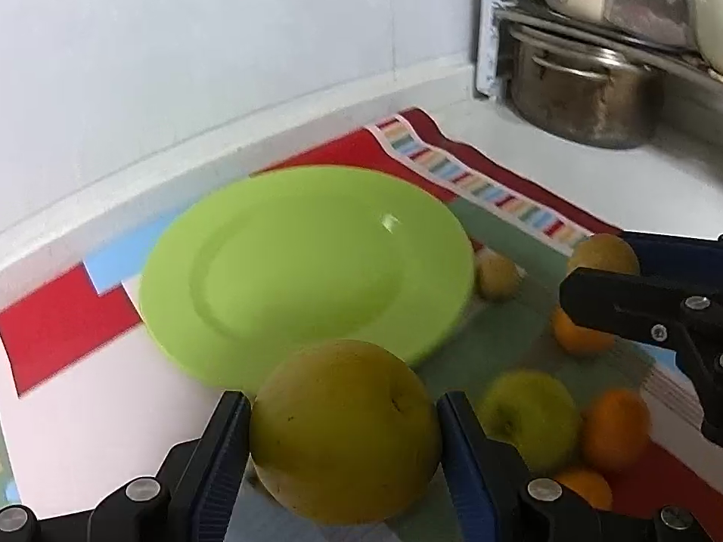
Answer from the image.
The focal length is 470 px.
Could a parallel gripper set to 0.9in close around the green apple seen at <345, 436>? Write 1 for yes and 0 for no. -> 0
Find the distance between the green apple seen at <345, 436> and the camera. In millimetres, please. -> 96mm.
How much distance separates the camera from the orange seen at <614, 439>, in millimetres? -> 177mm.
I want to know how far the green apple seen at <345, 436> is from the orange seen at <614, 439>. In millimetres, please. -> 152mm.
